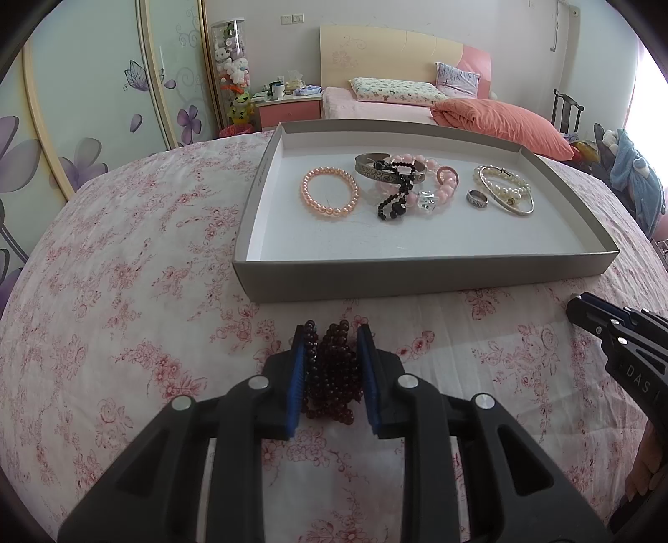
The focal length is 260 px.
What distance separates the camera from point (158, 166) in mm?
279

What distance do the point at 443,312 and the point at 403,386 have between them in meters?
0.077

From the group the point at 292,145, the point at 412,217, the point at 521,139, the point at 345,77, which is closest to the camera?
the point at 412,217

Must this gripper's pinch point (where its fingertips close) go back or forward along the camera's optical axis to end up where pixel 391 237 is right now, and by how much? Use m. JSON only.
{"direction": "forward", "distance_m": 0.044}

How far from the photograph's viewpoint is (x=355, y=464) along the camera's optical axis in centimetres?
9.0

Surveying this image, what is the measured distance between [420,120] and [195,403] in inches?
60.34

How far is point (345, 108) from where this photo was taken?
1.276 metres

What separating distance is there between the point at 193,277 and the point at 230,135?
1.829m

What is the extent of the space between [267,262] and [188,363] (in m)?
0.073

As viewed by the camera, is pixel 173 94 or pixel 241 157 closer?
pixel 241 157

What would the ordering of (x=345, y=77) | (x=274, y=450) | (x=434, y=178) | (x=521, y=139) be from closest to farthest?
(x=274, y=450) → (x=434, y=178) → (x=521, y=139) → (x=345, y=77)

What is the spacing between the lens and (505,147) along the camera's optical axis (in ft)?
0.849

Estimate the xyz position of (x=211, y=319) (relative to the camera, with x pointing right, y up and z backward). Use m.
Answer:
(-0.070, -0.027, -0.136)

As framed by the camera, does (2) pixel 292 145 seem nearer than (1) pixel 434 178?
No

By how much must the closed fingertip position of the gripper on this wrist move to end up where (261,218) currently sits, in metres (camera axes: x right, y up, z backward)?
(-0.049, 0.072, -0.039)

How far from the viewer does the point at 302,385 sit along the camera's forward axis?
0.095 metres

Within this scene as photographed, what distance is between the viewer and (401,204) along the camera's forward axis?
0.606 feet

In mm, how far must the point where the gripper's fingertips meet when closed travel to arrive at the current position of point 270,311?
38

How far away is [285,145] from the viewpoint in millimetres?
255

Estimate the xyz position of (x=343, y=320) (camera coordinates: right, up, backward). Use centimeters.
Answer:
(0.5, -2.5, -13.6)

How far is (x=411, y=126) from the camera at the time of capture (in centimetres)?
25.2

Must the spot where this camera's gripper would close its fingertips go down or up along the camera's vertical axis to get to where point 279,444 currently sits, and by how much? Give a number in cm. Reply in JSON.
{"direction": "down", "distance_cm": 4.3}

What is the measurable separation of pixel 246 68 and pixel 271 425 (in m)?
2.148

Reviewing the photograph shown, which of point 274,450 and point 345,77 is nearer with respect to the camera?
point 274,450

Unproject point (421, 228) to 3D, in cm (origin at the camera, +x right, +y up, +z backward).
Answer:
(6.5, 3.3, -18.0)

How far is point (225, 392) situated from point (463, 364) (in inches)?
4.85

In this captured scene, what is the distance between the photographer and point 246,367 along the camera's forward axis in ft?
0.389
